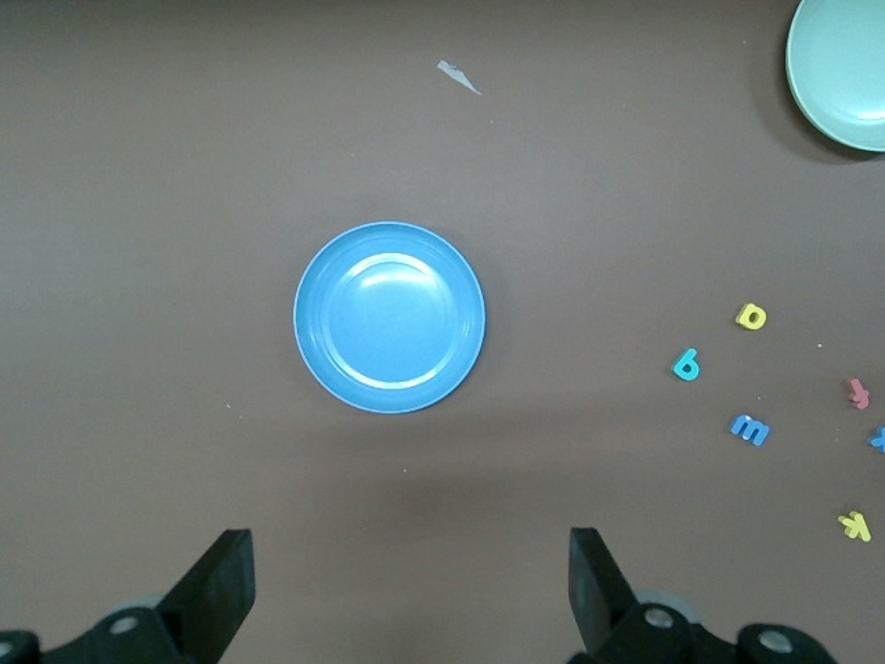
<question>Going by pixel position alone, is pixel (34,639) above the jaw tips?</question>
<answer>no</answer>
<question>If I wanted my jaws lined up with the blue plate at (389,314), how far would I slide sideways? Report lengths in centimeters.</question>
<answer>left 5</answer>
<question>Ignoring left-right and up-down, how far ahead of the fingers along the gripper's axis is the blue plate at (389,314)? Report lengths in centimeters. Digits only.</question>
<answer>41</answer>
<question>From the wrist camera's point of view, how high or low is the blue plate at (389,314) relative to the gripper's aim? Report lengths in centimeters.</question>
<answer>up 5</answer>
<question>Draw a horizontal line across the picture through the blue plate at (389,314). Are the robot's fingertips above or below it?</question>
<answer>below</answer>
